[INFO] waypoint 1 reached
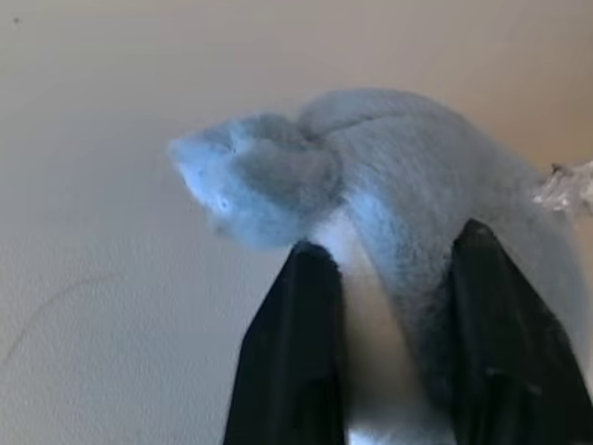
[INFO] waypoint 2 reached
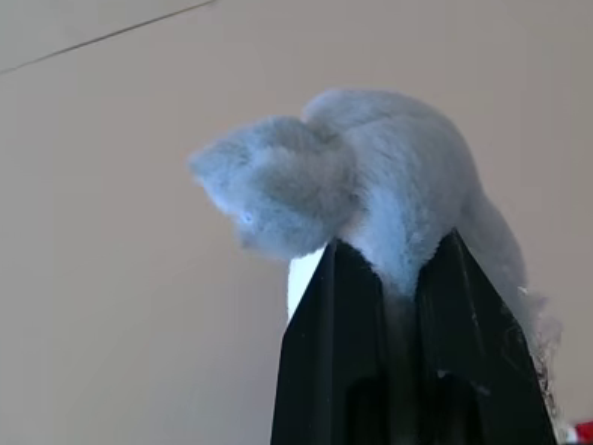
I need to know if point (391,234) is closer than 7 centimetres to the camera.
nope
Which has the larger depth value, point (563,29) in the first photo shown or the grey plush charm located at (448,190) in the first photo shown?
point (563,29) in the first photo shown
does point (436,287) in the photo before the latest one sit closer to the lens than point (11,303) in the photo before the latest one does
yep
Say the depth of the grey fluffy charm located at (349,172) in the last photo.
approx. 10.4 centimetres
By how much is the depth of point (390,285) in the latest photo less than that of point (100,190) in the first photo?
4.6 centimetres
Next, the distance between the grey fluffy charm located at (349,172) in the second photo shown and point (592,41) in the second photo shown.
approx. 25.5 centimetres
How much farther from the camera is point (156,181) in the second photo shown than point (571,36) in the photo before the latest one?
7.1 centimetres
